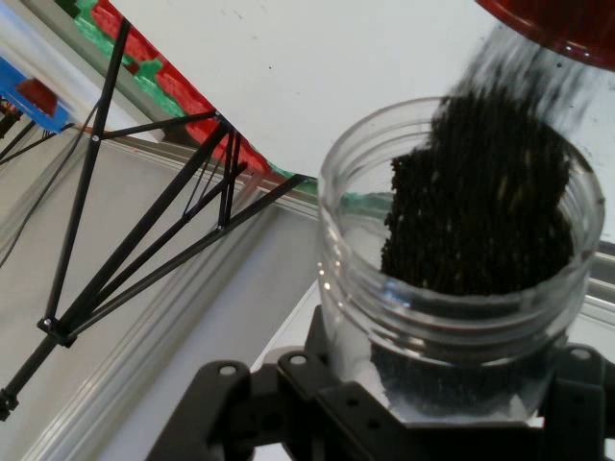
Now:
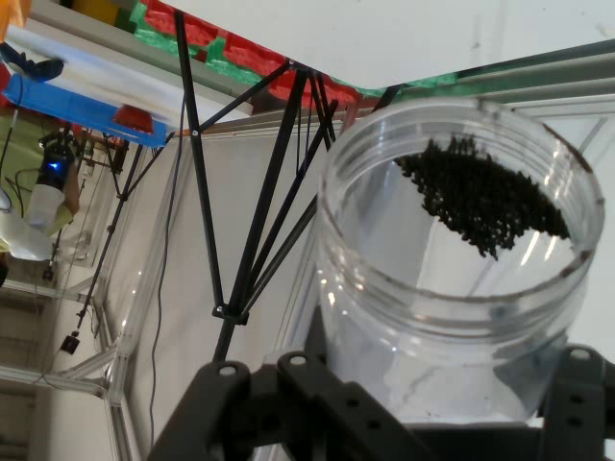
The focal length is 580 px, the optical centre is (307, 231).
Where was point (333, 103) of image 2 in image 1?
[243, 164]
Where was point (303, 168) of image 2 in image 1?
[191, 212]
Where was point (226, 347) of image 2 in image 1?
[37, 364]
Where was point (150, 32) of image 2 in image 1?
[90, 25]
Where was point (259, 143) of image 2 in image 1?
[158, 170]
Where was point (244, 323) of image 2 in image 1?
[68, 345]
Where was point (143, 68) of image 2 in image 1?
[69, 54]
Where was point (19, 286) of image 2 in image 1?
out of view
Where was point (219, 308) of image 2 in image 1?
[47, 321]
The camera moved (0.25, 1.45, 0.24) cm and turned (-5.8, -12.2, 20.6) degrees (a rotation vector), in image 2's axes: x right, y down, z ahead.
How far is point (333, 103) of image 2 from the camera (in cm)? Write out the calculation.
Match in image 1: (243, 164)
Lens distortion: small
With the camera's turn undone = (243, 164) rotated by (5.8, 12.2, -20.6) degrees = (334, 110)
Disparity in y = 110 - 103 = 7 px, too small to triangulate
Depth by eye ≈ 117.4 cm
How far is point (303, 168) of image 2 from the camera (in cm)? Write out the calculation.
Match in image 1: (191, 212)
Lens distortion: small
With the camera's turn undone = (191, 212) rotated by (5.8, 12.2, -20.6) degrees = (304, 175)
Disparity in y = 175 - 168 = 7 px, too small to triangulate
Depth by eye ≈ 109.2 cm
